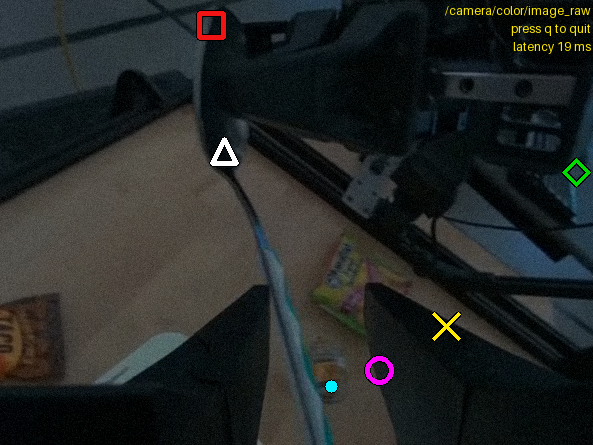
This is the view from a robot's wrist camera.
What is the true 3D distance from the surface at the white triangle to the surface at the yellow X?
~8.9 cm.

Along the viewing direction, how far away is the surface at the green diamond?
~105.5 cm.

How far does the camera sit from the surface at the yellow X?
~7.9 cm.

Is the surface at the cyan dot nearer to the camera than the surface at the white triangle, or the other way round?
The surface at the white triangle.

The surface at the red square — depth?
~12.3 cm.

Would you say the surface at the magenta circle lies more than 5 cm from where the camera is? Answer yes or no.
Yes.

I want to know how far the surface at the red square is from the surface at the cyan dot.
~35.3 cm.

